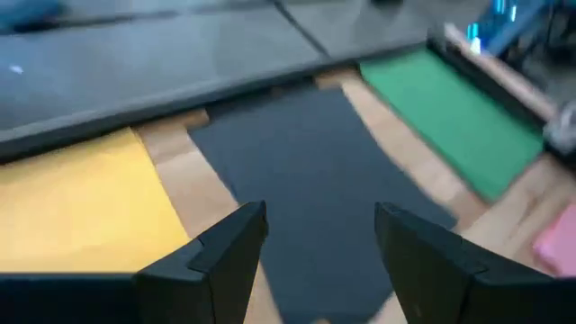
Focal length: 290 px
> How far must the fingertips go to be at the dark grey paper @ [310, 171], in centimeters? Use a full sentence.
The dark grey paper @ [310, 171] is located 27.6 centimeters from the end effector's fingertips.
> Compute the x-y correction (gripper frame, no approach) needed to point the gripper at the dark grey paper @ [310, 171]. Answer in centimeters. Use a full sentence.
To line the gripper up with the dark grey paper @ [310, 171] in its own frame, it should move 1.5 centimeters right and 8.4 centimeters down.
